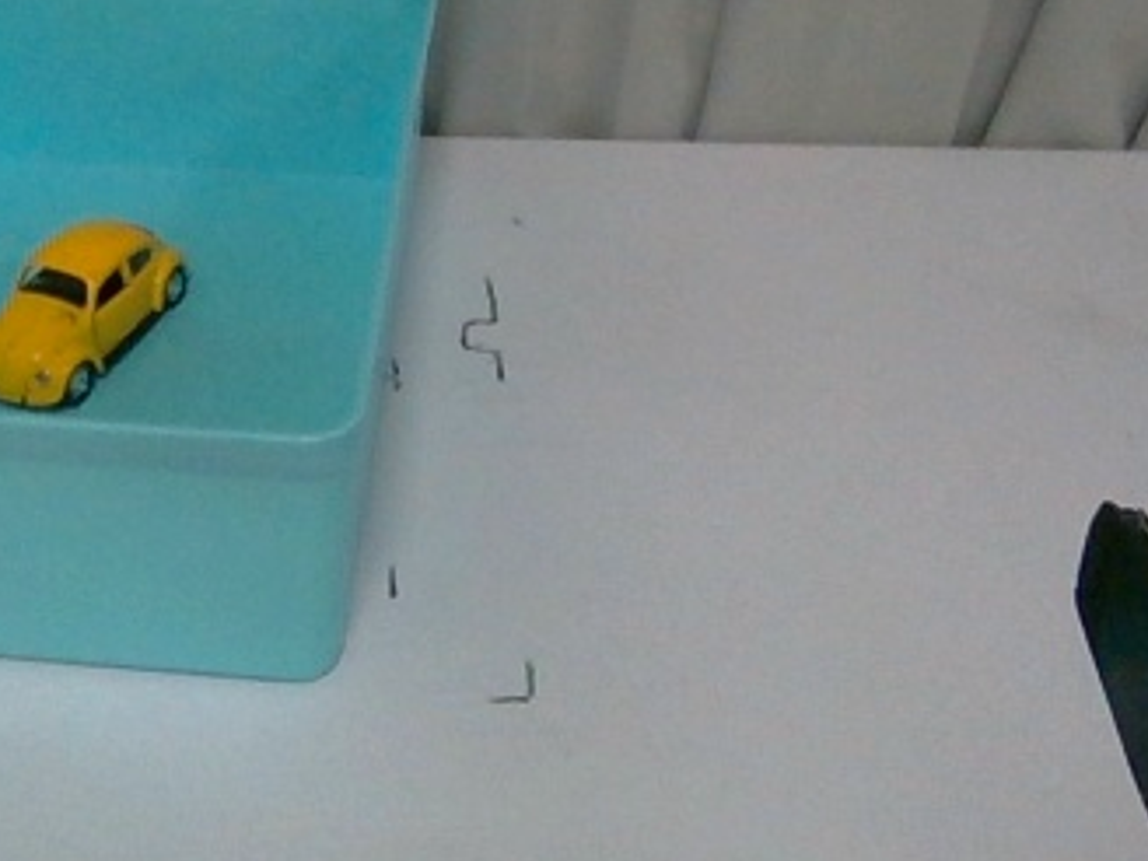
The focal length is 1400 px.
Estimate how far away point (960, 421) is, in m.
0.52
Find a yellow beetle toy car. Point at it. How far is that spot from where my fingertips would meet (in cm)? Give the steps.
Where the fingertips would meet: at (492, 521), depth ≈ 10.2 cm
Yellow beetle toy car: at (103, 278), depth ≈ 50.7 cm
Ahead = object depth - fingertip depth = 50.7 - 10.2 = 40.5 cm
Right of the fingertips ≈ -10.5 cm
Down from the fingertips ≈ -0.3 cm
Straight-line distance = √(ahead² + right² + down²) = √(40.5² + (-10.5)² + (-0.3)²) = 41.8 cm
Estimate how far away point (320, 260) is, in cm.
59.3
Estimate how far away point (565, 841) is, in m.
0.37
